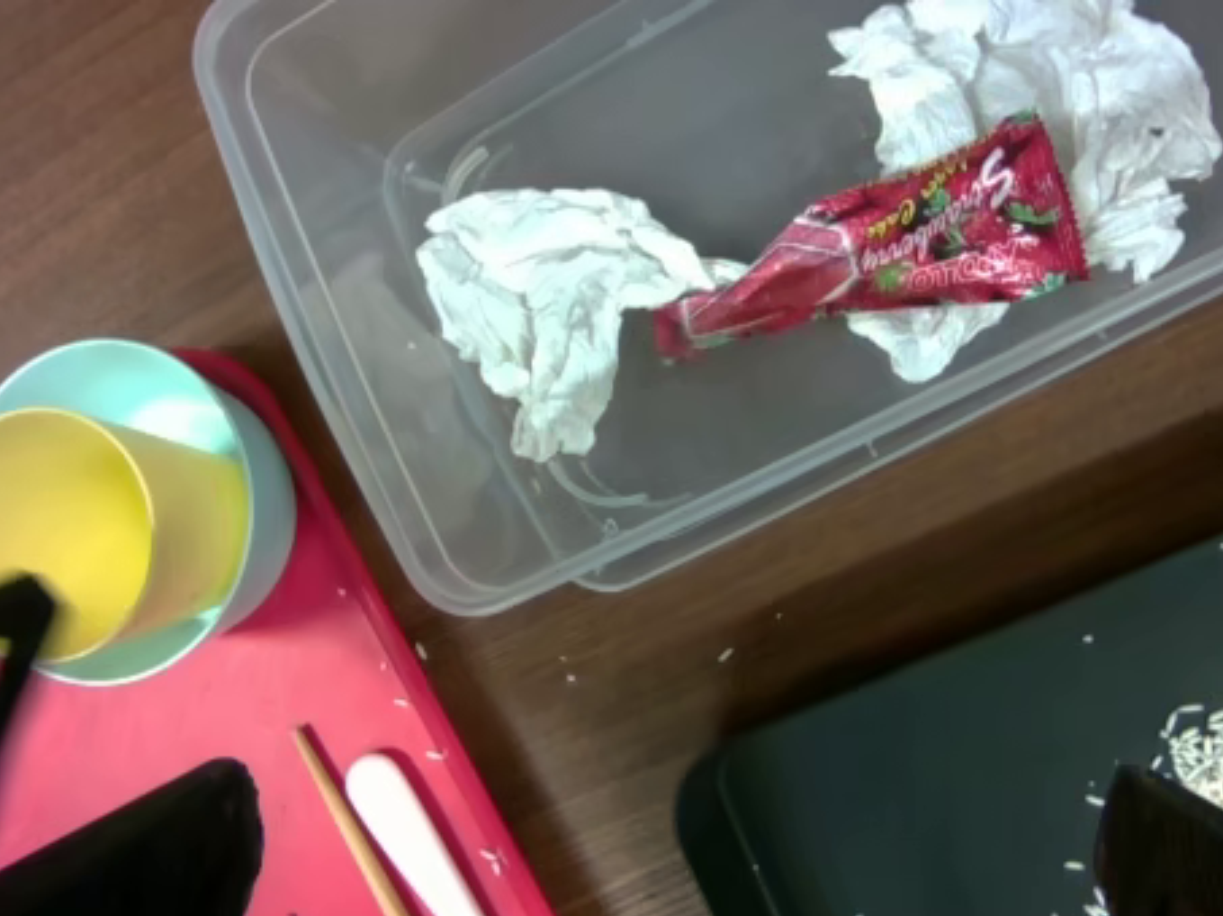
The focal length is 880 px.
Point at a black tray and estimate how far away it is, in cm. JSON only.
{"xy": [886, 820], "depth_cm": 29.9}
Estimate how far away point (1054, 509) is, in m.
0.295
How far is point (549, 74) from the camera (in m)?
0.324
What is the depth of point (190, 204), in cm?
35.0
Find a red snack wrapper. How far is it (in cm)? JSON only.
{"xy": [946, 233], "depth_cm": 27.1}
